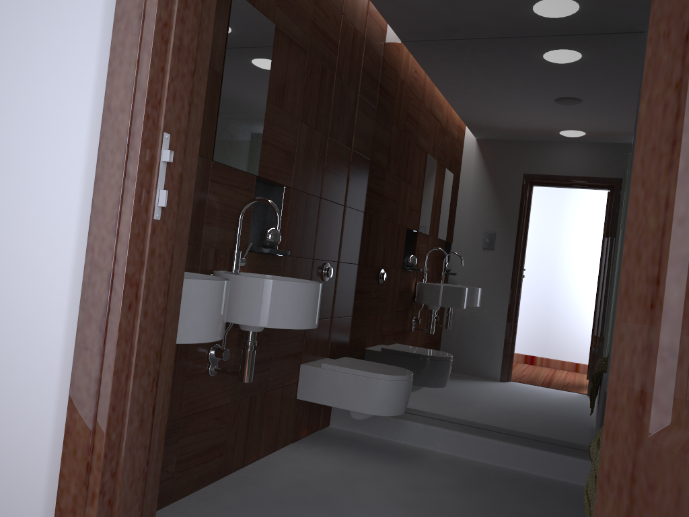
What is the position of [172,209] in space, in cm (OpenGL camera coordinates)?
(-28, 8, -97)

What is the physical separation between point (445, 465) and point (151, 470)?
2246 mm

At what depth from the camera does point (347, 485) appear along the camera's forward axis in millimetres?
2576

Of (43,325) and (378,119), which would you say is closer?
(43,325)

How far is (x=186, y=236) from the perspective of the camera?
106cm

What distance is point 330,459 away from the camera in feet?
9.48

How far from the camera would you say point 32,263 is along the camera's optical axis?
1.05m

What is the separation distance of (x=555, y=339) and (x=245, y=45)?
7.03ft

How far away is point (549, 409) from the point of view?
3169 mm

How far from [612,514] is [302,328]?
1.58 meters

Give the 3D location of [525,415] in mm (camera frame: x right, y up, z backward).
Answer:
(973, -843, -3215)

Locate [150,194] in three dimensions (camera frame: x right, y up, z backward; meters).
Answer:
(-0.30, 0.10, -0.93)

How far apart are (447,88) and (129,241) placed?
2895 millimetres

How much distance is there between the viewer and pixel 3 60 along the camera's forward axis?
110cm

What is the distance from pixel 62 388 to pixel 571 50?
3.10m

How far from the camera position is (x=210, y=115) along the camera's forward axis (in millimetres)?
2162

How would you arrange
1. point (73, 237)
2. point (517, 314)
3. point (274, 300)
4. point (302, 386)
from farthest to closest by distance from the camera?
point (517, 314), point (302, 386), point (274, 300), point (73, 237)

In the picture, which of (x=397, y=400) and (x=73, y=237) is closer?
(x=73, y=237)

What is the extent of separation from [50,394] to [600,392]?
2.79 metres

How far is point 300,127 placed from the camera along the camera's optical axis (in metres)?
2.80

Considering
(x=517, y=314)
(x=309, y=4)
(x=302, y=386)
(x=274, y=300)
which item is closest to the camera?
(x=274, y=300)

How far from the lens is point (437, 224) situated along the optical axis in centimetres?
346

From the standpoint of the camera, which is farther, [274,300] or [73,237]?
[274,300]
